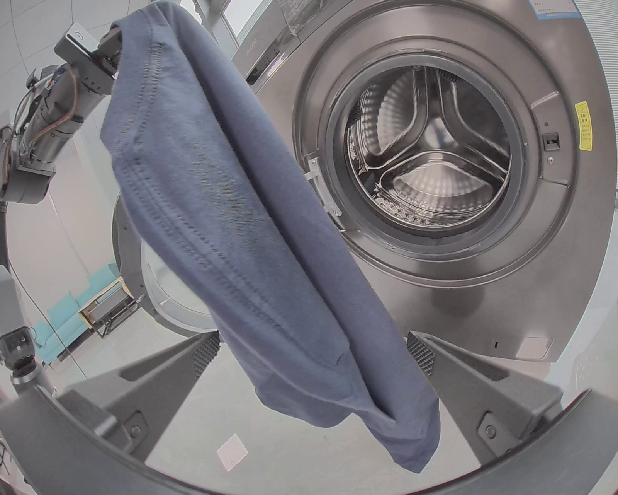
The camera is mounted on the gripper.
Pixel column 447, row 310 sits 35.3 cm from the camera.
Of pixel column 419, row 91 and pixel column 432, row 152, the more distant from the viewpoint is pixel column 432, row 152.
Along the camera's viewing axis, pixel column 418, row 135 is 43.9 cm out.
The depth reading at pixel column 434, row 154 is 44.5 cm.
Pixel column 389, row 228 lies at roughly 39.2 cm from the camera.
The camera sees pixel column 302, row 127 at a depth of 34.4 cm.
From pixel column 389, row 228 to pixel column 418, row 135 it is 28.5 cm.
